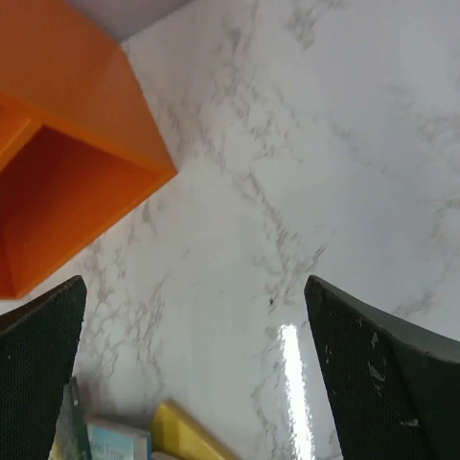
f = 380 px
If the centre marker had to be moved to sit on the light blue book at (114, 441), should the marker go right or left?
Left.
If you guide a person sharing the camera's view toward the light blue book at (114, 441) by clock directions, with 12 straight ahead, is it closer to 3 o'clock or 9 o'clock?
9 o'clock.
